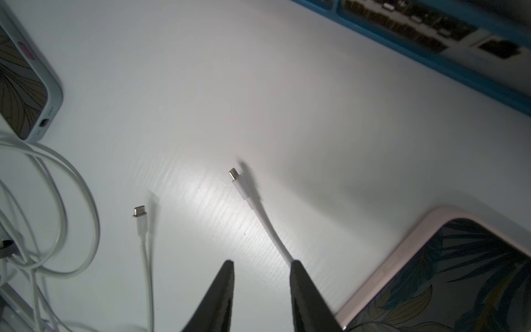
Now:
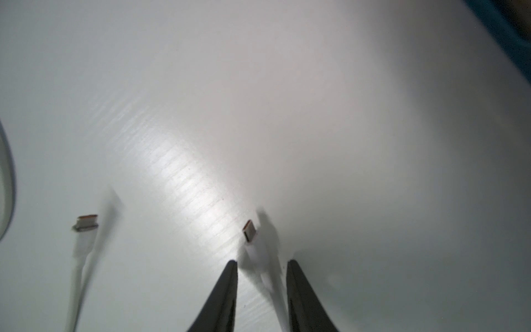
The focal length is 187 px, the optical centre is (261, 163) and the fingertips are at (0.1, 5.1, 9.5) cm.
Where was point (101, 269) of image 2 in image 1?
[156, 245]
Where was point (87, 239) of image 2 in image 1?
[142, 222]
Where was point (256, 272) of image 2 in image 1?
[242, 198]
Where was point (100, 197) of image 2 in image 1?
[143, 197]
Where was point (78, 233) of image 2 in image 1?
[136, 217]
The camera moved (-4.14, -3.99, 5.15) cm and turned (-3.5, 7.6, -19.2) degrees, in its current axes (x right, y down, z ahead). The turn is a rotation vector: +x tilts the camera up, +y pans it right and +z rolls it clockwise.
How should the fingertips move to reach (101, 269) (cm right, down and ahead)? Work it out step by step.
Match in image 1: (156, 245)
Lens distortion: small
With the camera's turn undone = (156, 245) rotated by (3.5, -7.6, 19.2) degrees = (102, 193)
Parallax in y = 193 - 269 = -76 px
Pixels from centre = 193 - 163 = 30 px
Depth = (focal length × move down - pixels from centre × move ahead) / parallax = (187 × (-3.99) - 30 × 5.15) / (-76) = (-746.13 - 154.5) / (-76) = -900.63 / (-76) = 11.9 cm
Right of the camera ≈ -10.2 cm
Down from the camera ≈ 6.4 cm
From the fingertips = (right, down, depth) - fingertips = (-10.2, 6.4, 11.9) - (0.1, 5.1, 9.5) = (-10.3, 1.3, 2.4) cm
Would the fingertips close on that exact spot? no
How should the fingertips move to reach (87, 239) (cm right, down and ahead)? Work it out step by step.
Match in image 1: (142, 222)
Lens distortion: small
With the camera's turn undone = (142, 222) rotated by (3.5, -7.6, 19.2) degrees = (93, 165)
Parallax in y = 165 - 239 = -74 px
Pixels from centre = 165 - 163 = 2 px
Depth = (focal length × move down - pixels from centre × move ahead) / parallax = (187 × (-3.99) - 2 × 5.15) / (-74) = (-746.13 - 10.3) / (-74) = -756.43 / (-74) = 10.2 cm
Right of the camera ≈ -9.5 cm
Down from the camera ≈ 3.9 cm
From the fingertips = (right, down, depth) - fingertips = (-9.5, 3.9, 10.2) - (0.1, 5.1, 9.5) = (-9.6, -1.2, 0.7) cm
Would the fingertips close on that exact spot? no
